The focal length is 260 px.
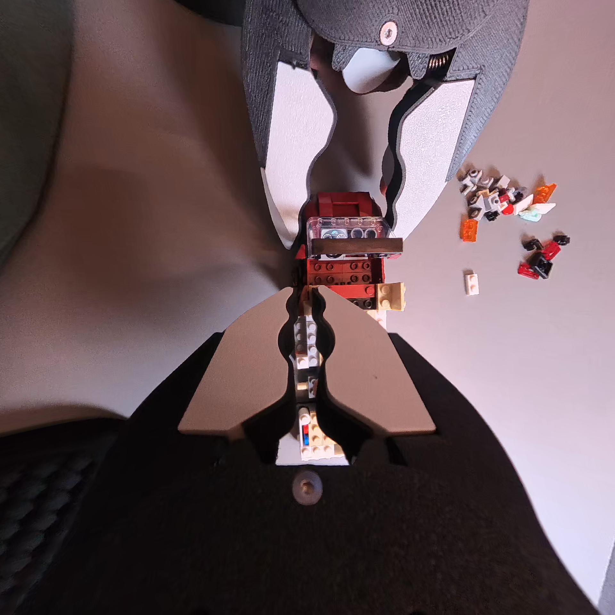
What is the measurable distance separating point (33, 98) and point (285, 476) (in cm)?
25.1

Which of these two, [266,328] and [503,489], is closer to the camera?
[503,489]

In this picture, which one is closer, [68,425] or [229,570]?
[229,570]

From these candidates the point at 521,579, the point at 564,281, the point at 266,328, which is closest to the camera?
the point at 521,579

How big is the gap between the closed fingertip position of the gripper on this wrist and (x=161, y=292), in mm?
110

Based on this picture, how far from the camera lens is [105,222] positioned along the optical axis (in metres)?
0.18

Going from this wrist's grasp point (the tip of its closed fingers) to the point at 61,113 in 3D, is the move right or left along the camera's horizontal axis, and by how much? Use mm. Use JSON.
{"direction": "left", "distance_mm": 160}

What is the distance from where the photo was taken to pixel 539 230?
20.9 cm

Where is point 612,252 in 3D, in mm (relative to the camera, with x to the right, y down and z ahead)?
(257, -46, 217)

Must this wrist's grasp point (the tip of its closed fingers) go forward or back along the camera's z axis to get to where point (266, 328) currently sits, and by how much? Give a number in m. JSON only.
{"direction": "back", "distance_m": 0.047}

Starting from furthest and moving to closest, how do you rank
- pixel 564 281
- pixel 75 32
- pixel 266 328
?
pixel 564 281 → pixel 75 32 → pixel 266 328

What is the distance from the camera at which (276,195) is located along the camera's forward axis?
5.38 inches

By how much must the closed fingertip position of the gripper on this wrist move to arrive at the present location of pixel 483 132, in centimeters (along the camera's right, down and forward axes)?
(13.6, -12.6, 5.4)

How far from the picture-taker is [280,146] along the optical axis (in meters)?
0.12

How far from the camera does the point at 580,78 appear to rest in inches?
7.96

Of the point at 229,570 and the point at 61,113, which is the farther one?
the point at 61,113

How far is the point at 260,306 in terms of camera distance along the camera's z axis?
110mm

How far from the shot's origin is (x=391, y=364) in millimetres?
82

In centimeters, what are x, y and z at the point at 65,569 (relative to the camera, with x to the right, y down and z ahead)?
(-4.0, 4.3, 4.3)

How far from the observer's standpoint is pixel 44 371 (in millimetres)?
179

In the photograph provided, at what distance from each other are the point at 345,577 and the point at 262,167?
0.14 metres

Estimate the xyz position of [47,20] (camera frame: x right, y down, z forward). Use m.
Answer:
(-0.156, -0.172, 0.155)

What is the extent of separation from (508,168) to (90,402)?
0.36 m

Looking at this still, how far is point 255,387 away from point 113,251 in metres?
0.17

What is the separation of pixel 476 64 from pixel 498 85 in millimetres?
13

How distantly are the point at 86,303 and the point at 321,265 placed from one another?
0.16m

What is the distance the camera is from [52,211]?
172 millimetres
